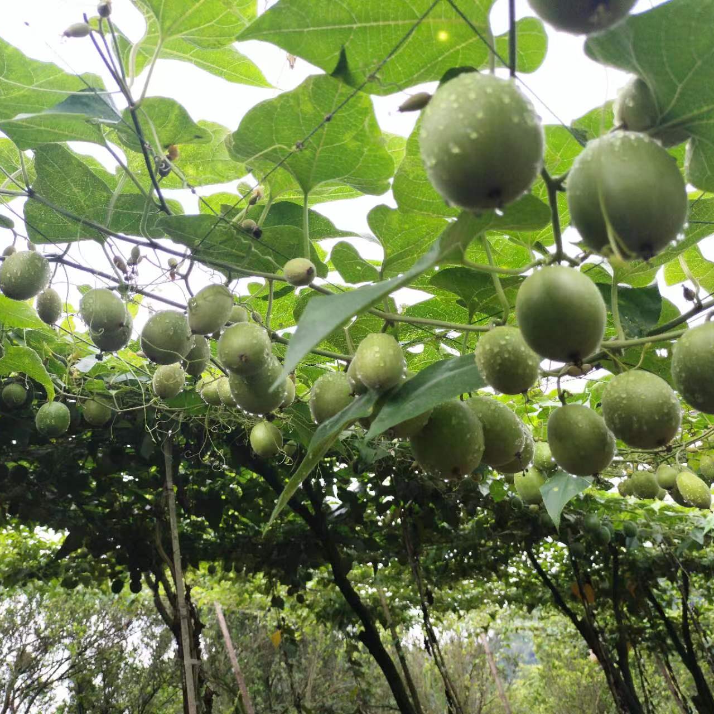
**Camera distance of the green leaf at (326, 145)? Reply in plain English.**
The estimated depth of the green leaf at (326, 145) from the camera is 542 mm.

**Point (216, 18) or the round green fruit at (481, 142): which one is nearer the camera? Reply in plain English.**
Measured from the camera, the closer of point (216, 18) and the round green fruit at (481, 142) is the round green fruit at (481, 142).

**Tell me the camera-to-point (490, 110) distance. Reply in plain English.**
The camera sees point (490, 110) at a depth of 331 mm.

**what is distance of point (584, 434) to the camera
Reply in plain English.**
Measured from the camera, point (584, 434) is 492 mm away.

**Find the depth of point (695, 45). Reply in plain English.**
Point (695, 45) has a depth from the camera of 348 mm.

